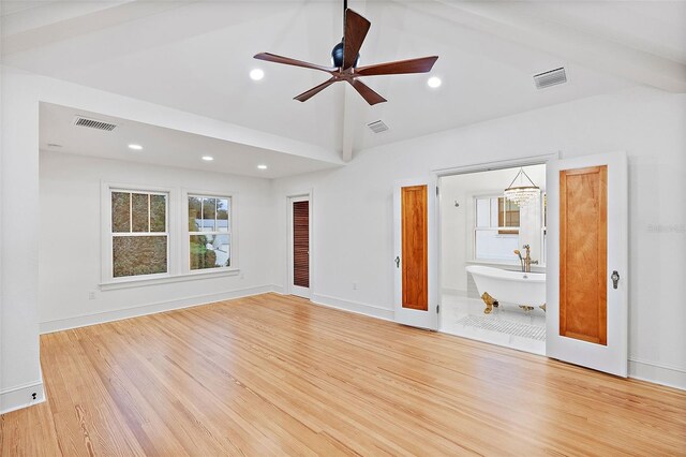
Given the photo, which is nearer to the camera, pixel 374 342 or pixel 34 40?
pixel 34 40

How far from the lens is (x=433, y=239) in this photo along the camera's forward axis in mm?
4277

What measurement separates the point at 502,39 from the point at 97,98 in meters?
3.88

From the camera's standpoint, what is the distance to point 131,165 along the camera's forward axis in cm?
514

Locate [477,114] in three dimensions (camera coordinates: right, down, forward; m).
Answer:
(1.67, -1.42, 3.79)

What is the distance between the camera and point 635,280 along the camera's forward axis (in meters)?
2.96

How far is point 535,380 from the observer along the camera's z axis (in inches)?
114

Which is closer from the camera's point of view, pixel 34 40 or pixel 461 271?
pixel 34 40

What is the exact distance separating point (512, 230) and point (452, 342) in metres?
3.28

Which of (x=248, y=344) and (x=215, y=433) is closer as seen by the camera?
(x=215, y=433)

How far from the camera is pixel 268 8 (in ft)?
8.73

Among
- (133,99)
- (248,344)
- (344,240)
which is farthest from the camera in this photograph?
(344,240)

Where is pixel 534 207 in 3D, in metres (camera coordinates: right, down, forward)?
(3.62, -0.40, 5.79)

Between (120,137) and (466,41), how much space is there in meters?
4.07

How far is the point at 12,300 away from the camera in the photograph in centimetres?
248

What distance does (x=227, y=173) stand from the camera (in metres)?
6.30

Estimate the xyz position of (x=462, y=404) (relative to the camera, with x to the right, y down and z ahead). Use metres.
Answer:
(0.97, 1.43, 2.49)

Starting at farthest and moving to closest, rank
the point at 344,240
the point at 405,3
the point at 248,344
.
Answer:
1. the point at 344,240
2. the point at 248,344
3. the point at 405,3

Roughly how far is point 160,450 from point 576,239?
4038mm

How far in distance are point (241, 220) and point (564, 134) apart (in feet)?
18.8

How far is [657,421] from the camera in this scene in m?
2.28

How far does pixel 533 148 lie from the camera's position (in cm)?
354

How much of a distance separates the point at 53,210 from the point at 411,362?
17.4 feet
